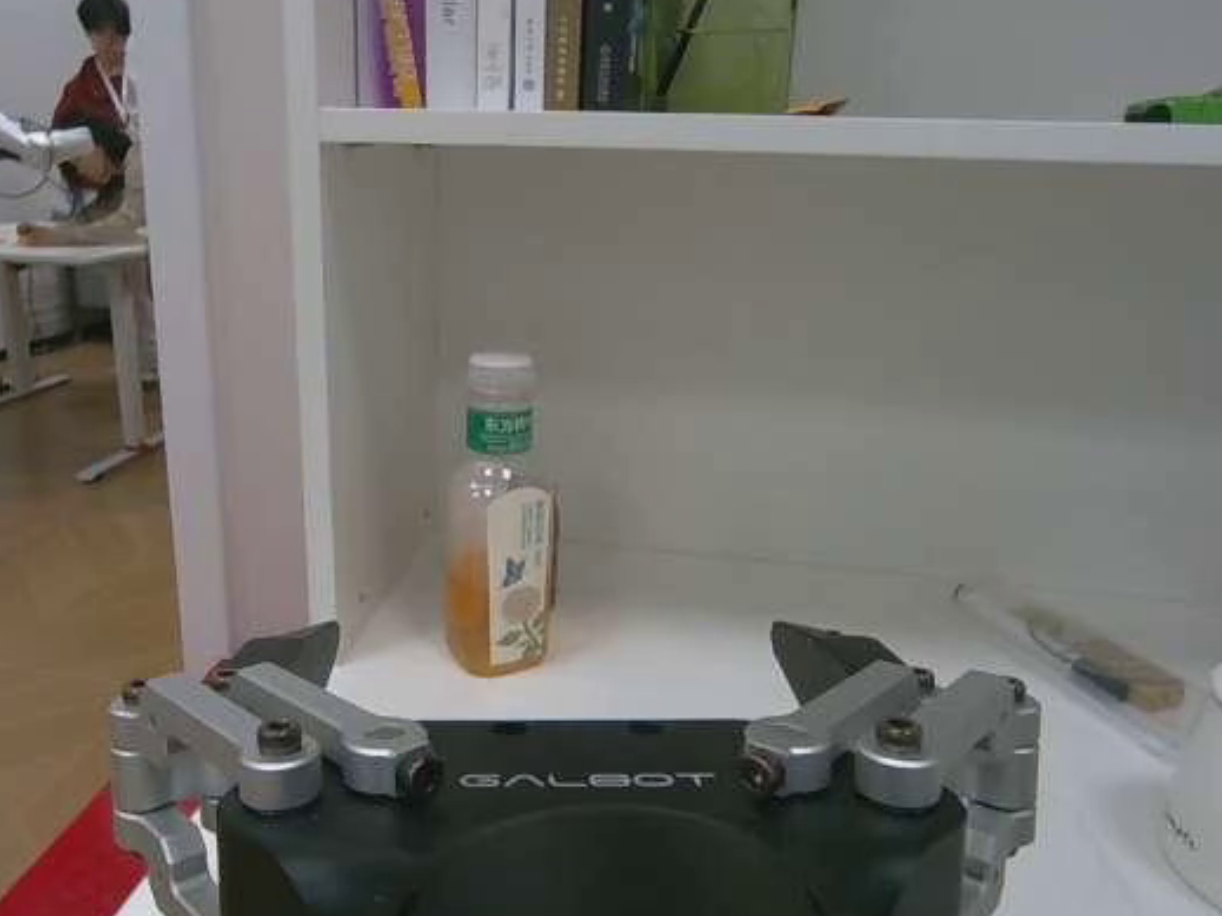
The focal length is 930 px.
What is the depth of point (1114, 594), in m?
0.73
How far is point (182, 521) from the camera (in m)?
0.87
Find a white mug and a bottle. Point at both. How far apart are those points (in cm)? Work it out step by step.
White mug: at (1209, 827), depth ~ 42.4 cm
Bottle: at (502, 509), depth ~ 56.1 cm
Difference in the image plane ~ 35.3 cm
Depth difference = 56.1 - 42.4 = 13.7 cm
Total distance = sqrt(difference in the image plane**2 + depth difference**2) = sqrt(35.3**2 + 13.7**2) = 37.9 cm
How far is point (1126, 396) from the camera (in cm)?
68.5
